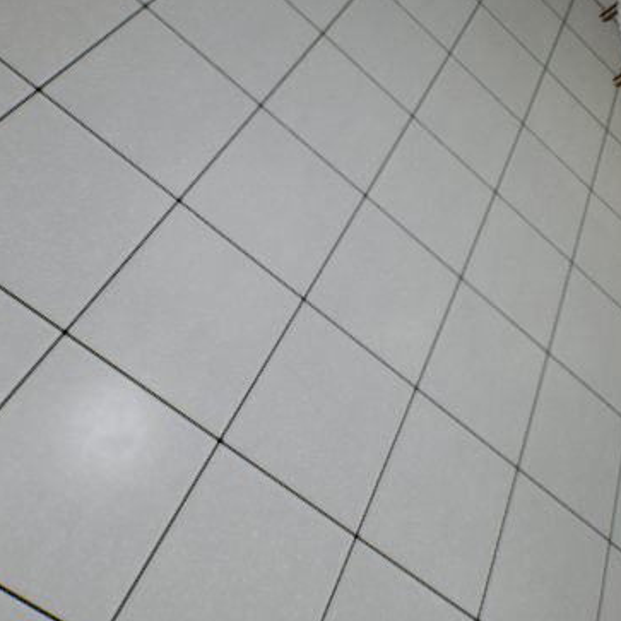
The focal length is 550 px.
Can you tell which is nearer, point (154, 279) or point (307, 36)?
point (154, 279)

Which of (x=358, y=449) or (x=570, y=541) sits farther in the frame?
(x=570, y=541)

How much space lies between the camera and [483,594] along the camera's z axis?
73.2 inches

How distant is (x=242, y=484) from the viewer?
1.56 m

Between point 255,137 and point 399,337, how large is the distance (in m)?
0.85

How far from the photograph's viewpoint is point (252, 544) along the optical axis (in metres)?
1.54

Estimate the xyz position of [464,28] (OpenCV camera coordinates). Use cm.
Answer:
(76, -140, 254)

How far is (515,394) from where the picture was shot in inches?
83.7

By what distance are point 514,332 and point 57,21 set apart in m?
1.96

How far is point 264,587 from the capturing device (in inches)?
60.5

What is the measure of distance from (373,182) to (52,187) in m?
1.11

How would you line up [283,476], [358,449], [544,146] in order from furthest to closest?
[544,146] > [358,449] > [283,476]

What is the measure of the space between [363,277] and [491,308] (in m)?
0.60

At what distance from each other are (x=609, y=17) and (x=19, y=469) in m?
3.86

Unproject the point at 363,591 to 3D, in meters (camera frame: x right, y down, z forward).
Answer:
(0.15, 0.78, 1.67)

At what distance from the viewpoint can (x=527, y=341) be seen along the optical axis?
2227 millimetres

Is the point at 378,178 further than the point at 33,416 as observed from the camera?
Yes

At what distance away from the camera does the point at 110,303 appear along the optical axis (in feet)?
4.88

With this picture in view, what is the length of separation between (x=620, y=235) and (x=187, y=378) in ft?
7.58

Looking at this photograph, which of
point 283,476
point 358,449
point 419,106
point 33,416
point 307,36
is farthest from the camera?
point 419,106

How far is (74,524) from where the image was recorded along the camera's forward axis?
4.45 ft

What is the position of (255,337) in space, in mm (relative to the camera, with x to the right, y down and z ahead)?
(-164, 70, 1670)

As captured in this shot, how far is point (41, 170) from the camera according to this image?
4.82 feet
